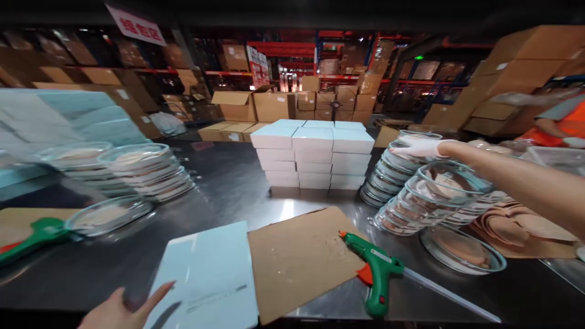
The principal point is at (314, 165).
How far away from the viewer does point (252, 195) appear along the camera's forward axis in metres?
0.63

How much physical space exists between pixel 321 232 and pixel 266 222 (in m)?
0.20

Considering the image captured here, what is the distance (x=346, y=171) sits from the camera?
58.6 centimetres

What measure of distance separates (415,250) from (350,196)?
32.4cm

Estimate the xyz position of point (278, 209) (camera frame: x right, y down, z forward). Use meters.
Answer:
(-0.145, 0.237, 0.589)

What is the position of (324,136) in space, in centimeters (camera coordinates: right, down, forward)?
(3.5, -13.8, 50.7)

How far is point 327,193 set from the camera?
2.338 feet

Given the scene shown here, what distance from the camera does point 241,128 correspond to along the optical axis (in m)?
1.97

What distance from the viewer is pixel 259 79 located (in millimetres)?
7561

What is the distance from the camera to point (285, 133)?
521 mm

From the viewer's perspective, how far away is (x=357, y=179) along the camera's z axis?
61.8 cm

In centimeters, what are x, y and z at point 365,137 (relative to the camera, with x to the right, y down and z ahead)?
(18.6, -13.6, 52.1)

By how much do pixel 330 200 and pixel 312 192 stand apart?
0.347 feet

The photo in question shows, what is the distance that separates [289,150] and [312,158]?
0.09m

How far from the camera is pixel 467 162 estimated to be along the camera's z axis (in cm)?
27.2

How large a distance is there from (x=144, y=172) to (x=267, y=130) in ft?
1.55

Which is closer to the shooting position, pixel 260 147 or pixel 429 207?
pixel 429 207

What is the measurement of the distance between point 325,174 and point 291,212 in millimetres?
244

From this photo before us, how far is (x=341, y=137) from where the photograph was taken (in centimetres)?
49.9
